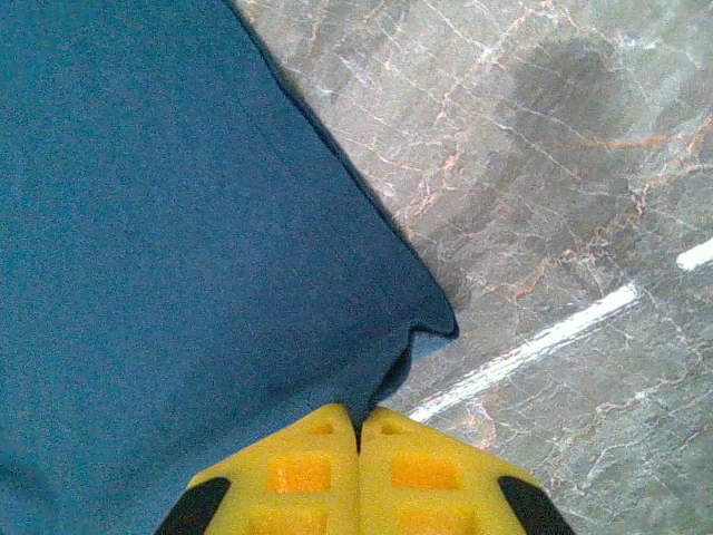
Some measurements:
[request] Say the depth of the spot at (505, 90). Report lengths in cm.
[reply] 13.4 centimetres.
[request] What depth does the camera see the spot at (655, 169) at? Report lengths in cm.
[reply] 12.6 centimetres.
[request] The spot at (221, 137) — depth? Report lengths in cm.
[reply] 17.6 centimetres.
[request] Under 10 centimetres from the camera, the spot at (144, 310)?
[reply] No.
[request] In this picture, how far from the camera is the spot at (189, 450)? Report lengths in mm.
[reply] 249 millimetres.
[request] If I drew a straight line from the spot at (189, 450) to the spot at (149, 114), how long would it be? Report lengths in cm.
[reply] 18.4 centimetres.
